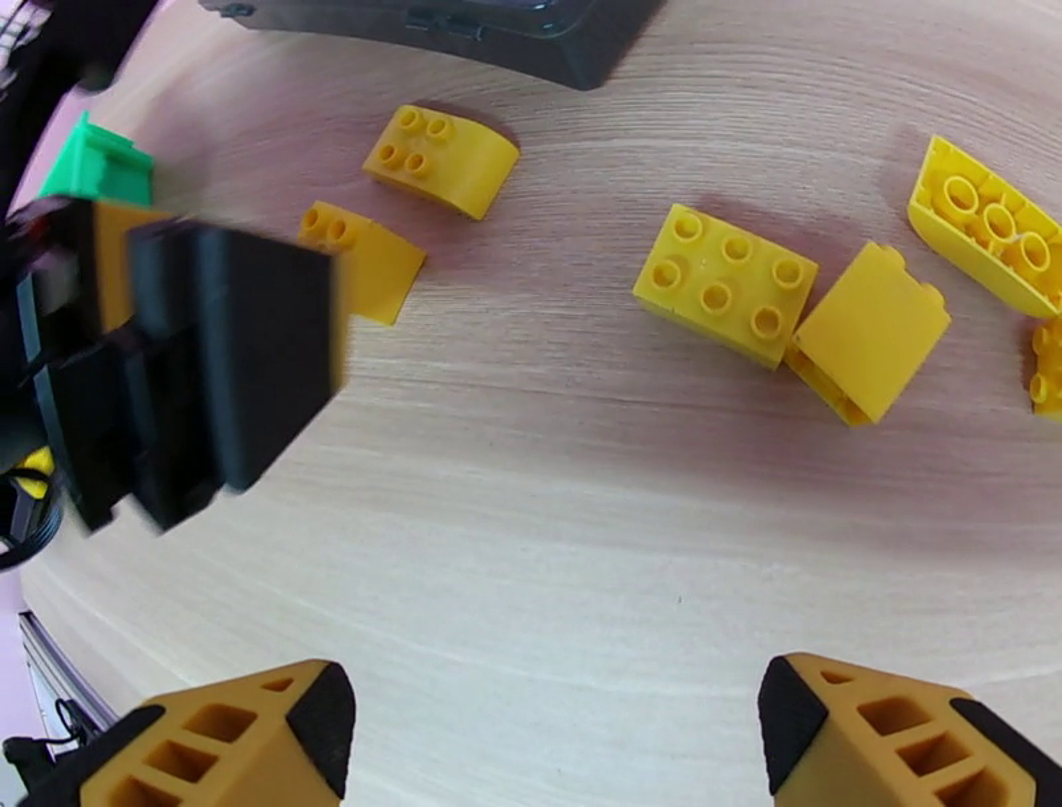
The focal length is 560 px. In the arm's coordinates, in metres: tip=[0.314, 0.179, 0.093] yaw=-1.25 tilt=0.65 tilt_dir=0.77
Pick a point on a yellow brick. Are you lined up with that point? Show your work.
Yellow brick: pixel (879, 323)
Spot straight below the gripper: (642, 596)
Offset right in the picture ≈ 0.071 m
Offset up in the picture ≈ 0.077 m
Picture right, in the arm's axes = (cos(yaw), sin(yaw)) = (cos(-1.25), sin(-1.25)) = (0.315, -0.949)
Picture up, in the arm's axes = (-sin(yaw), cos(yaw)) = (0.949, 0.315)
Move = offset right * picture right + offset up * picture up = 0.071 * (0.315, -0.949) + 0.077 * (0.949, 0.315) = (0.095, -0.043) m
Goal = tip + move = (0.314, 0.179) + (0.095, -0.043) = (0.409, 0.136) m
Length of the move = sqrt(0.095^2 + (-0.043)^2) = 0.104 m
Lined up (within 0.02 m)? 0.104 >= 0.02, so no
